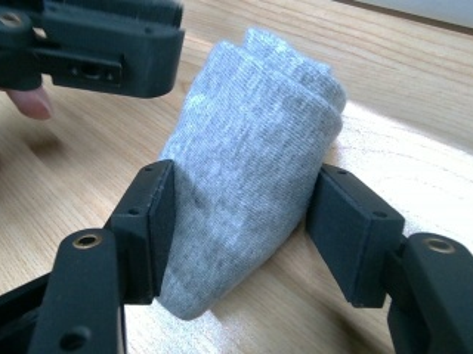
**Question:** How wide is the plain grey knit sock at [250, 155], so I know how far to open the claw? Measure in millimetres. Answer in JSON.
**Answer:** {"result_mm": 42}

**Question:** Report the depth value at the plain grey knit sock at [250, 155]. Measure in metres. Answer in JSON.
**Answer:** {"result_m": 0.077}

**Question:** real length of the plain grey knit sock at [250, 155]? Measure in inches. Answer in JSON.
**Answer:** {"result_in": 3.0}

